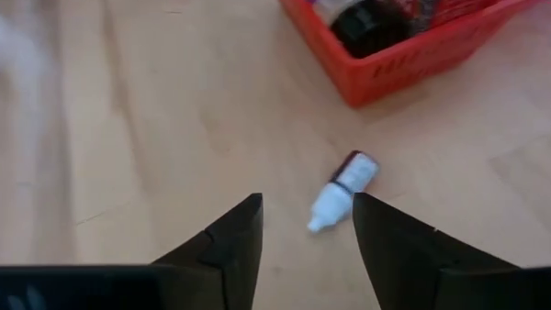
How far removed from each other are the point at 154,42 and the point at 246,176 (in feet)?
0.500

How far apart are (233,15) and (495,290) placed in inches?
10.15

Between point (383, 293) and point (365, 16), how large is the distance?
142mm

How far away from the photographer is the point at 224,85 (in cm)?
21.6

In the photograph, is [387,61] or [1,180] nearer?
[387,61]

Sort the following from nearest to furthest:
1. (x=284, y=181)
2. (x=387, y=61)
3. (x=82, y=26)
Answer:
(x=387, y=61) < (x=284, y=181) < (x=82, y=26)

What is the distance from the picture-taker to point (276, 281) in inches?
5.96

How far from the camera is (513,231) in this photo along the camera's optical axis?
0.478 feet

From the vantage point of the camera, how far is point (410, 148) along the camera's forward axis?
17.4 centimetres

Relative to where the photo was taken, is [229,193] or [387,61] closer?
[387,61]

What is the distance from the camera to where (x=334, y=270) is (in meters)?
0.150

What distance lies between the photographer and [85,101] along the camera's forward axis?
0.229m

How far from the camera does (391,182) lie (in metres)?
0.166

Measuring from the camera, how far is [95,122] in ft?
0.715

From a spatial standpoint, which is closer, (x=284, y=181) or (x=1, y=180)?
(x=284, y=181)

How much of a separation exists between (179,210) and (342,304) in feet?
0.339

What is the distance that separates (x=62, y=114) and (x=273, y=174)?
17.4cm

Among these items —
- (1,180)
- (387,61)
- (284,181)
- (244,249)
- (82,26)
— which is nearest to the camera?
(244,249)

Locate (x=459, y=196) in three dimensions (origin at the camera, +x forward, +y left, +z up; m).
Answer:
(0.157, -0.099, -0.022)

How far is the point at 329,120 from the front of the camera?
0.625ft

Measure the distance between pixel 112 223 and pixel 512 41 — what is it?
28.6cm

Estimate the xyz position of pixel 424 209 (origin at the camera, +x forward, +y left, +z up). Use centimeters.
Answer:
(15.7, -8.0, -2.9)

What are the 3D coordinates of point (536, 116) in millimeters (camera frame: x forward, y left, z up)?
(171, -154, 23)
